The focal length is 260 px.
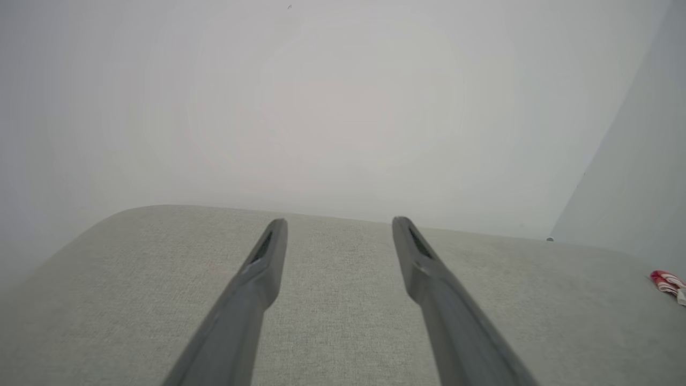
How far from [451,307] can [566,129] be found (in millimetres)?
734

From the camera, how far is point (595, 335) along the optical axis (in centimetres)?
26.5

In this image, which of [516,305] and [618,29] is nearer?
[516,305]

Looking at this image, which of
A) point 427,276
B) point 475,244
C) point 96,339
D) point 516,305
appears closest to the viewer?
point 427,276

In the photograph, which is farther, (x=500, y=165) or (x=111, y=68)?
(x=500, y=165)

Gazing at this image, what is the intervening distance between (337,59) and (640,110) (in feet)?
2.386

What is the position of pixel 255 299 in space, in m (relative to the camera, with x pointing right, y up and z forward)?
(-0.024, -0.032, 0.072)

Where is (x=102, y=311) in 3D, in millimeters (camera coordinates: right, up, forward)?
(-228, -121, 237)

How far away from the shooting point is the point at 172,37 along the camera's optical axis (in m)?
0.439

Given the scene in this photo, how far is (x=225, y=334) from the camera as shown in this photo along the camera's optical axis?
0.194ft

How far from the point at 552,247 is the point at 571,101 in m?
0.357

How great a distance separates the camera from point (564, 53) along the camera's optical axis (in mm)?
519

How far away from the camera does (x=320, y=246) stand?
36.0 cm

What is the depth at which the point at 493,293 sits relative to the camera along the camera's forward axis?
310 millimetres

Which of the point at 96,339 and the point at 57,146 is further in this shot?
the point at 57,146

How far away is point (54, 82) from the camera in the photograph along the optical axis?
1.463 feet

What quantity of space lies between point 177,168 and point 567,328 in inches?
26.65

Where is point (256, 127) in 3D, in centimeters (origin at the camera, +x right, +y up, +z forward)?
(-17.4, 11.2, 52.9)

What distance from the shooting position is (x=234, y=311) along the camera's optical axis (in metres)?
0.064

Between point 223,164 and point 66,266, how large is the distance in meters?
0.308

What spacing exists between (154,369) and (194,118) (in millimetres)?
438

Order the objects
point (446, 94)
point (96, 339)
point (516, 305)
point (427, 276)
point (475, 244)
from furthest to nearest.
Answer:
point (446, 94)
point (475, 244)
point (516, 305)
point (96, 339)
point (427, 276)

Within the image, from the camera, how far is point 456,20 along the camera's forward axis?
0.474 metres
